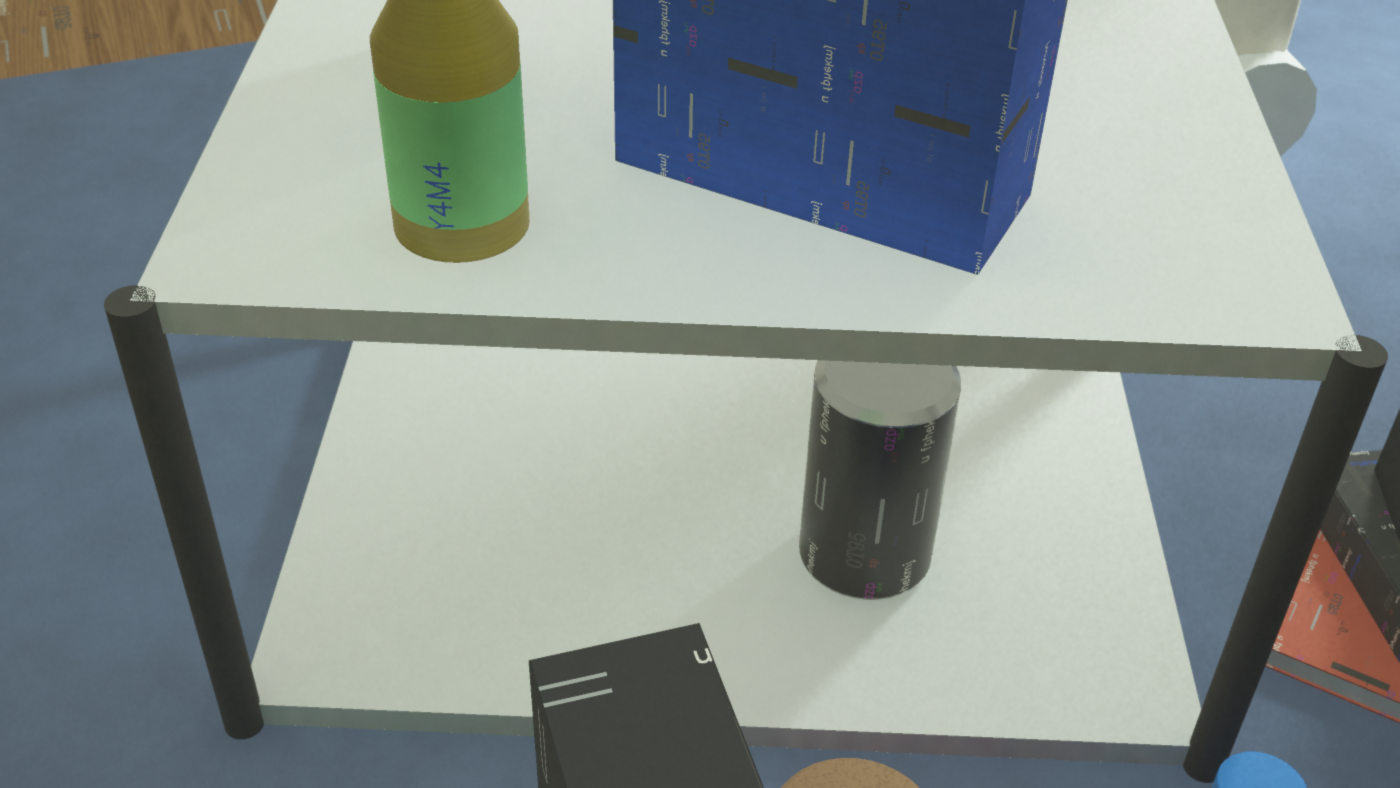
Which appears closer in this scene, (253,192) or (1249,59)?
(253,192)

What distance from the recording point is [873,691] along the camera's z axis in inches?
29.10

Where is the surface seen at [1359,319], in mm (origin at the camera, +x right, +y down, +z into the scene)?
(401, -45, 977)

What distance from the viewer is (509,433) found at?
86.4 centimetres

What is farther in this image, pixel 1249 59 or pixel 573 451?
pixel 1249 59

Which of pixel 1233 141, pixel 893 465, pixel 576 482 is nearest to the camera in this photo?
pixel 1233 141

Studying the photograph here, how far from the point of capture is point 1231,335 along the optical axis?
0.572 metres

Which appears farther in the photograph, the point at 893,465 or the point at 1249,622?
the point at 893,465

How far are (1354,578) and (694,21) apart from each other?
17.63 inches

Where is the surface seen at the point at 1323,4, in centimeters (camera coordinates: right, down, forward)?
(49.6, -31.0, 128.0)

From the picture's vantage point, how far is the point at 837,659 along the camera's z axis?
75.3cm

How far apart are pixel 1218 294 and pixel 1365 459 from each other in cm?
28.7

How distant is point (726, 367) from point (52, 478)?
14.46 inches

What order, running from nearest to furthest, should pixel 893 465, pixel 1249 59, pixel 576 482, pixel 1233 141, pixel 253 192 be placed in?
pixel 253 192 → pixel 1233 141 → pixel 893 465 → pixel 576 482 → pixel 1249 59

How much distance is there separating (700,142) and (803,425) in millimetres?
284

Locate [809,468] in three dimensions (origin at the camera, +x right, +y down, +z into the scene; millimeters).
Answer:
(51, 35, 753)

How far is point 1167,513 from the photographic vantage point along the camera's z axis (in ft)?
2.788

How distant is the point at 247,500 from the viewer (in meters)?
0.843

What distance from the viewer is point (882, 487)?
72.5 cm

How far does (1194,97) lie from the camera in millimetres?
694

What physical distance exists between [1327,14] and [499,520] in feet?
2.729

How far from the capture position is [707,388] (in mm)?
895

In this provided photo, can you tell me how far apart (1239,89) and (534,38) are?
0.311 meters
